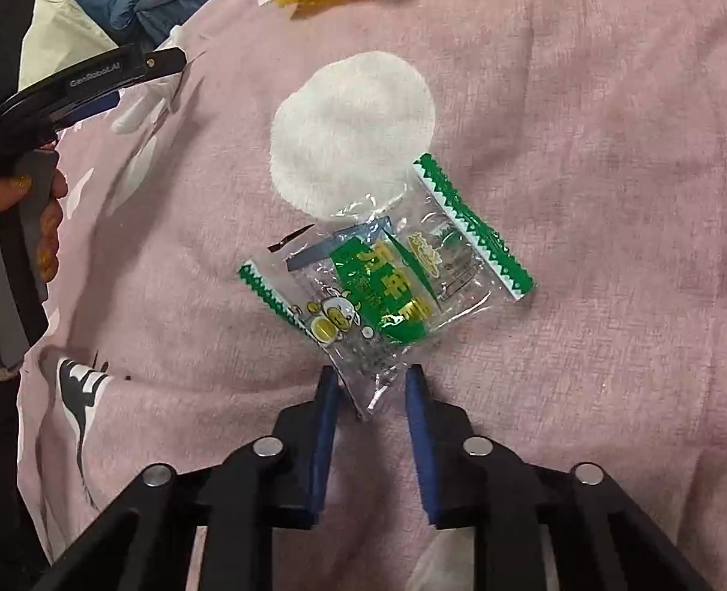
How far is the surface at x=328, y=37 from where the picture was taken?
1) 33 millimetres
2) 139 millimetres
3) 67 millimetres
2
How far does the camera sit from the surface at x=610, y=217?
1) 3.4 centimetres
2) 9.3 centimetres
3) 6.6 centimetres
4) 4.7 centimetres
2
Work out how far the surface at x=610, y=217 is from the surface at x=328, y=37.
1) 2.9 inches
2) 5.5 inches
2
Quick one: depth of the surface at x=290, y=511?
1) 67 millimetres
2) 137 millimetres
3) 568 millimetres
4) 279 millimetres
1
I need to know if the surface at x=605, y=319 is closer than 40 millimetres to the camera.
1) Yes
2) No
2
